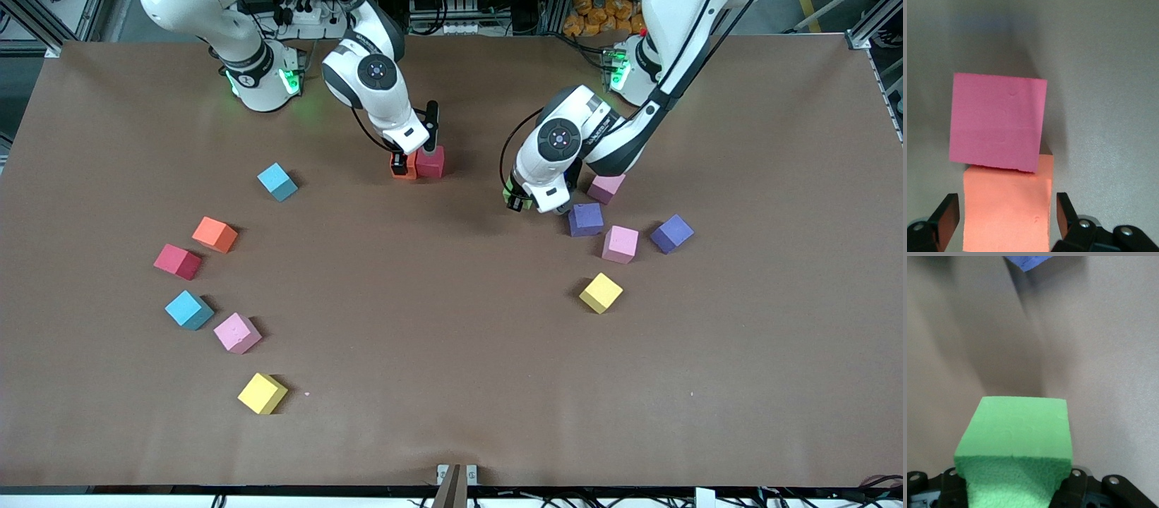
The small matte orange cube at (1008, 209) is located 2.5 centimetres from the end effector's fingertips.
